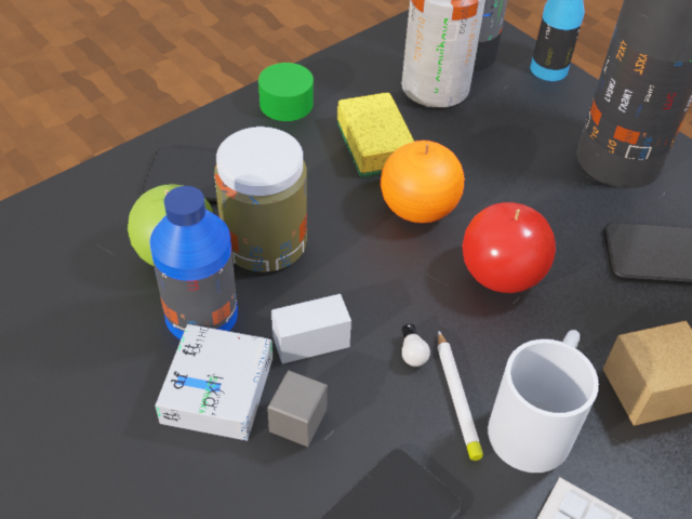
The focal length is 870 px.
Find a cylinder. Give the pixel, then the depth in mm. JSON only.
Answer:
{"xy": [285, 91], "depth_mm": 909}

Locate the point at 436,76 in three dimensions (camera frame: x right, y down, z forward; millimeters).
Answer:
(95, -192, 912)

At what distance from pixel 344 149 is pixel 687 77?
0.334m

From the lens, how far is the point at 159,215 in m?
0.740

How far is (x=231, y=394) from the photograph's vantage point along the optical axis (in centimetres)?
67.4

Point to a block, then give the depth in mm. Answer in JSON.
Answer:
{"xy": [310, 328], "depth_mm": 705}

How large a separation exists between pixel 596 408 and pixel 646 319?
0.362ft

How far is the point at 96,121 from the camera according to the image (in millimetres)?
2335

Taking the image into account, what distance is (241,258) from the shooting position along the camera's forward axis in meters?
0.777

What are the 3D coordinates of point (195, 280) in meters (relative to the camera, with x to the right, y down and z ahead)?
(-0.117, 0.016, 0.675)

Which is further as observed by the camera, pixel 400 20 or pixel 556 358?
pixel 400 20

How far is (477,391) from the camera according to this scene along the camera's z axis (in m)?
0.716

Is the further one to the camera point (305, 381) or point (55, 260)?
point (55, 260)

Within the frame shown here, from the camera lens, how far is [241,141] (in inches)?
29.06

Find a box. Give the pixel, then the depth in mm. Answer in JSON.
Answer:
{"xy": [215, 382], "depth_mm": 681}

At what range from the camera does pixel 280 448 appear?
0.677 metres

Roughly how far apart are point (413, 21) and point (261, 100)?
0.591 ft

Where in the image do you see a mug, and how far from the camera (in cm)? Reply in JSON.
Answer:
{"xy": [548, 389], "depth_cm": 69.1}

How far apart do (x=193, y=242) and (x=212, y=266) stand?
26 mm

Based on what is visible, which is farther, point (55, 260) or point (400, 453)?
point (55, 260)

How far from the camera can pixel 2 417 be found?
0.686m
